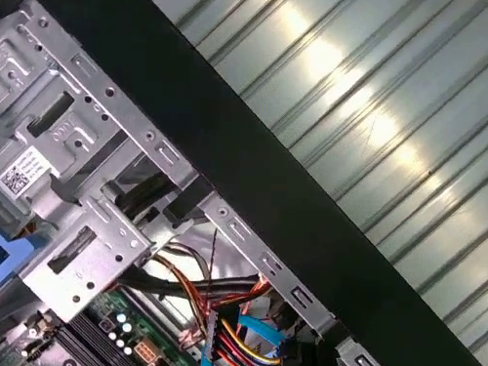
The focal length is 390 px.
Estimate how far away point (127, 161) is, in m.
0.184
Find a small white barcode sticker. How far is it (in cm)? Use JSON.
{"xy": [29, 165], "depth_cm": 18.1}
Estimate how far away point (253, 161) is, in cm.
17.3
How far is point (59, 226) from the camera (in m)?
0.185
